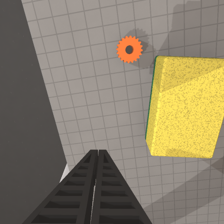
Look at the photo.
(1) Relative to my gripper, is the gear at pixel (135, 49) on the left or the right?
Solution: That's right.
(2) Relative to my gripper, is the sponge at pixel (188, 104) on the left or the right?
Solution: That's right.
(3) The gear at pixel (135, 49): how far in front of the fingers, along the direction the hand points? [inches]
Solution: 3.3 inches ahead.
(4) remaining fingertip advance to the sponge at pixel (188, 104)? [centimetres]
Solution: 5.8 centimetres more.
